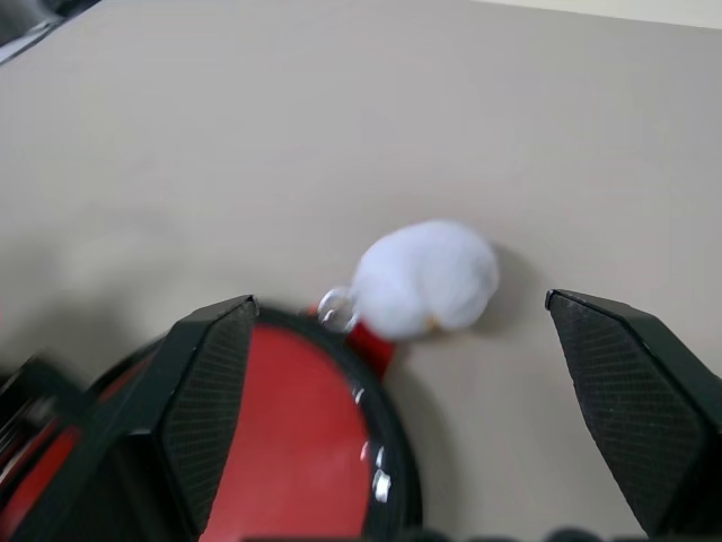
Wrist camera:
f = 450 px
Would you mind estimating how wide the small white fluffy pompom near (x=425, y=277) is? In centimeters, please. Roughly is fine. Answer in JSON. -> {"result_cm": 5}
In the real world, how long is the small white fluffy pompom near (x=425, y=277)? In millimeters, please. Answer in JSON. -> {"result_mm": 74}
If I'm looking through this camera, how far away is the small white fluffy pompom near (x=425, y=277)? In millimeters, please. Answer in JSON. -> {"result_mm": 199}
